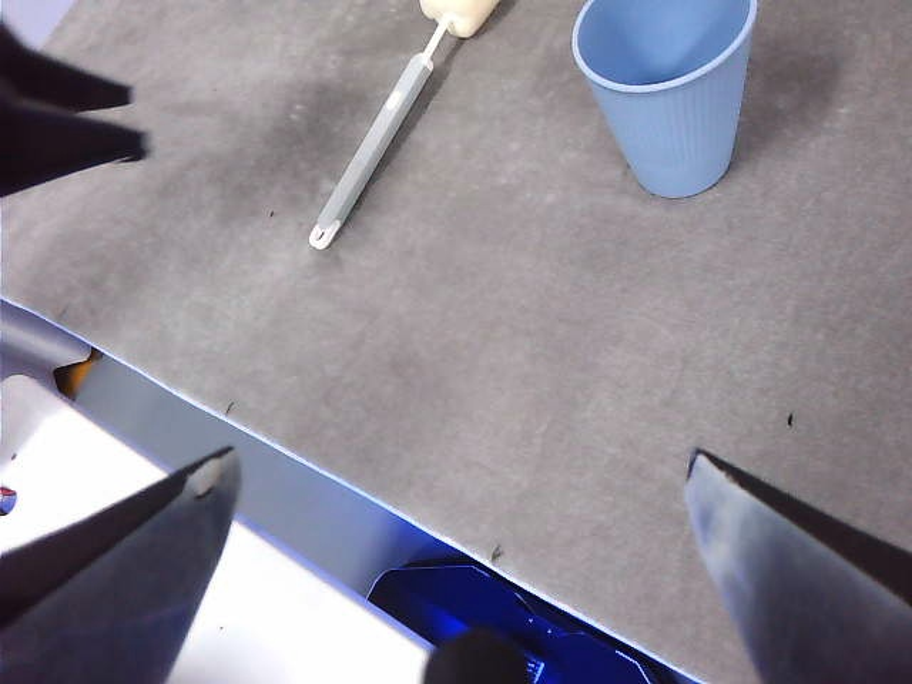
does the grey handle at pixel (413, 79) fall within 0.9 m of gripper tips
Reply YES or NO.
YES

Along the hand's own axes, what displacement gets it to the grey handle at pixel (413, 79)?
left 0.039 m / up 0.080 m / forward 0.404 m

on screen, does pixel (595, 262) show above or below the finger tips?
above

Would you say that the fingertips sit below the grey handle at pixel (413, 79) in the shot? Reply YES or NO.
YES

